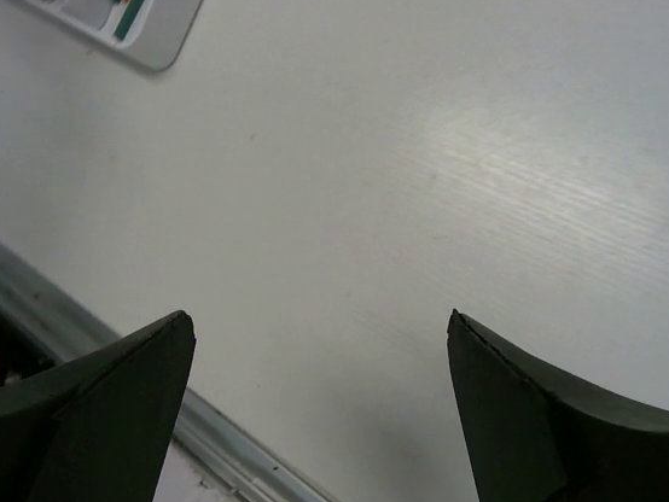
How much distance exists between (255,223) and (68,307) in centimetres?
21.6

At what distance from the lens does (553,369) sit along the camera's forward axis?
9.8 centimetres

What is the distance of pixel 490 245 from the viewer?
30.3 cm

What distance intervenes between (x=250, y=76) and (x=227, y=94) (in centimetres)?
2.4

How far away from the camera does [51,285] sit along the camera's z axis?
449mm

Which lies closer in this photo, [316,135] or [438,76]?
[438,76]

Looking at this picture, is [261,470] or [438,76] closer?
[438,76]

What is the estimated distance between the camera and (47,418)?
0.246 feet

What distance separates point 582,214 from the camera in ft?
0.932

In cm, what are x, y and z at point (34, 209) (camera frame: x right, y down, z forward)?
(-29.1, -4.0, 46.0)

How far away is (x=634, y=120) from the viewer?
277 mm

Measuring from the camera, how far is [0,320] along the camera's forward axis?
1.525 ft

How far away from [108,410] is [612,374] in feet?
0.913

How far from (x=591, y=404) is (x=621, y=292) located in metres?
0.233

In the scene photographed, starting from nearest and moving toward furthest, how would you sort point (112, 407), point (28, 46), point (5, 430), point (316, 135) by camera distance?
point (5, 430)
point (112, 407)
point (316, 135)
point (28, 46)

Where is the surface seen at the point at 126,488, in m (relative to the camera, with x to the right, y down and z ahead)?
(-0.046, 0.052, 0.102)

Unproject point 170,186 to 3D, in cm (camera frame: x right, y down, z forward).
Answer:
(-13.7, -5.4, 40.0)

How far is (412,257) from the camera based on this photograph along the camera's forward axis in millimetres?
321

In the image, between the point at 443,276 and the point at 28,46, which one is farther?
the point at 28,46

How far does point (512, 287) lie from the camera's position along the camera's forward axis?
0.296m

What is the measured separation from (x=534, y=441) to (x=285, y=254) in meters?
0.284

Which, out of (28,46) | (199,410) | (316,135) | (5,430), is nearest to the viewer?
(5,430)

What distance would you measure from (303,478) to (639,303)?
0.831 ft
